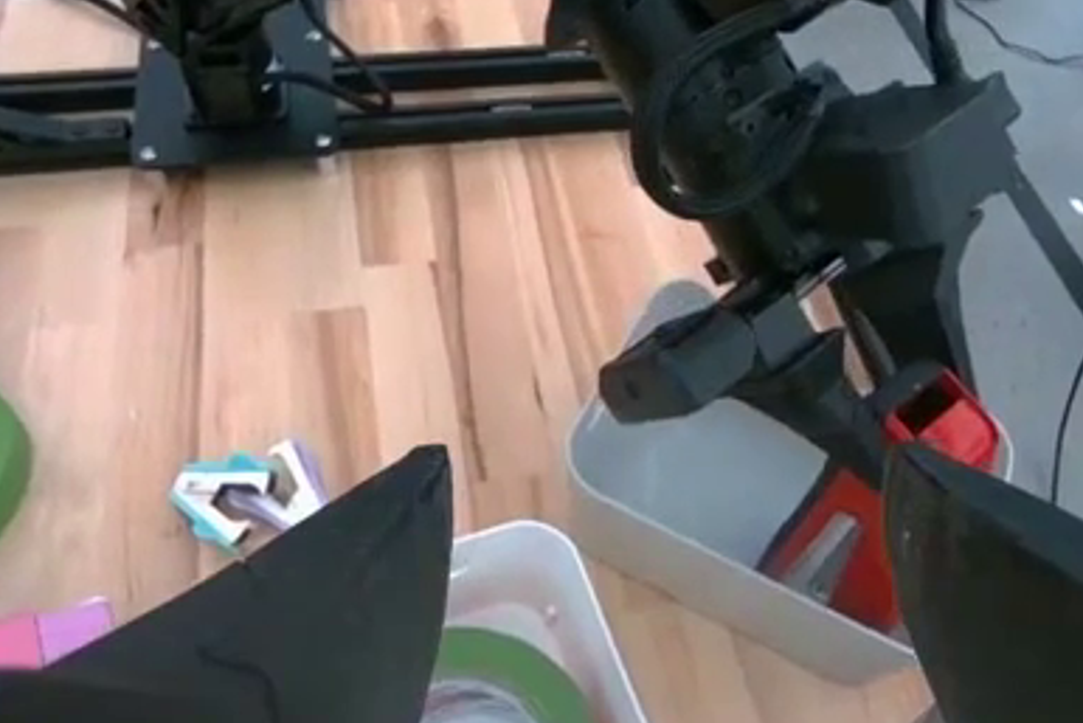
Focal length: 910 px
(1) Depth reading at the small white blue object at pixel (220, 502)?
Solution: 17.8 inches
